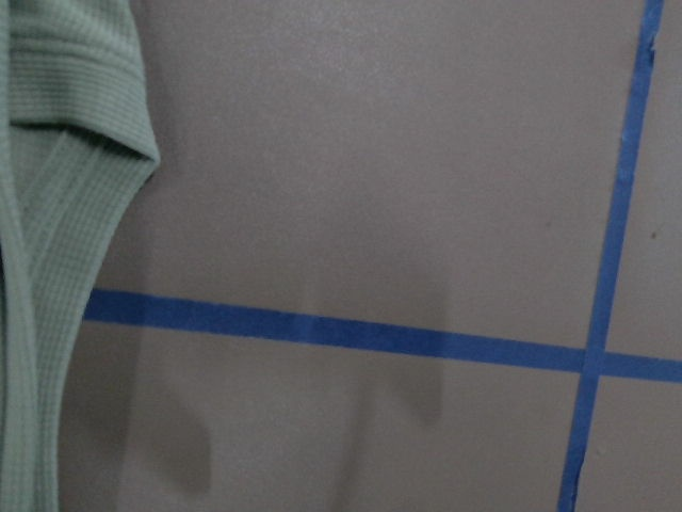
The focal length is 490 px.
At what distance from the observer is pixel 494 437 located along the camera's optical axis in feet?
0.627

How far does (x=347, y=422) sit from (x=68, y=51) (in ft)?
0.464

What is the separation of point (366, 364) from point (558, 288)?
8.7 cm

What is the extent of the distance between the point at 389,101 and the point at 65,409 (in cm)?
14.0

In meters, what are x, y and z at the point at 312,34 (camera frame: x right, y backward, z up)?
(-0.010, -0.159, 0.071)

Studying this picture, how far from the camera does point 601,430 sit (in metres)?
0.210

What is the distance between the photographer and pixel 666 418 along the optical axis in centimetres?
22.2

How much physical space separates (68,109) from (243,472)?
12.1 centimetres

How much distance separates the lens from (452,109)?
0.584ft

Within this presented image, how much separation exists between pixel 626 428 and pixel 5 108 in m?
0.256

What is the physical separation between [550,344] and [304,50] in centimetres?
14.5

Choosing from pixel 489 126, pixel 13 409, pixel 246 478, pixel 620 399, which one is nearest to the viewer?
pixel 13 409

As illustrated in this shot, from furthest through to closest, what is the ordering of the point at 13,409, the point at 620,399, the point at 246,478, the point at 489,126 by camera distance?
1. the point at 620,399
2. the point at 489,126
3. the point at 246,478
4. the point at 13,409

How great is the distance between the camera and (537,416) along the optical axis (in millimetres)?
198

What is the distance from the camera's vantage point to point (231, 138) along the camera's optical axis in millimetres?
152

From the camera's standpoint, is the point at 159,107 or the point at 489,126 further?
the point at 489,126

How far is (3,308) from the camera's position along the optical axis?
0.133 metres

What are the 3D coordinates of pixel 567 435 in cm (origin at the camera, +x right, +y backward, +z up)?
(9.3, -20.3, -7.5)

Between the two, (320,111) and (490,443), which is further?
(490,443)

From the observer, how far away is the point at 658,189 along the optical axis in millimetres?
214

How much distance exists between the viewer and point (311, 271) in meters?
0.163

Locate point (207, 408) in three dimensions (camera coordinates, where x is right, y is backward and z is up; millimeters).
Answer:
(-42, -154, -48)
